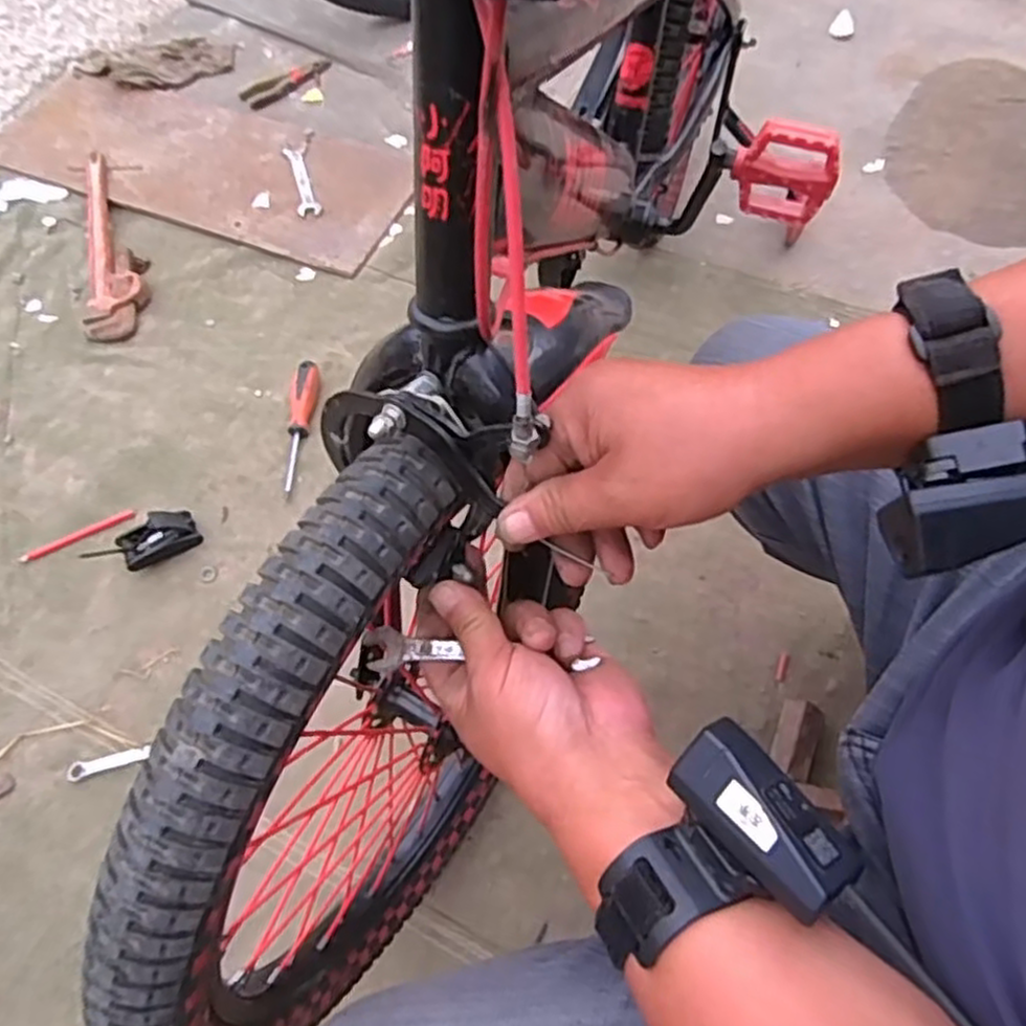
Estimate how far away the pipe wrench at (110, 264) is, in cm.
115.9
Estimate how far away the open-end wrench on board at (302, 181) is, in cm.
121.0
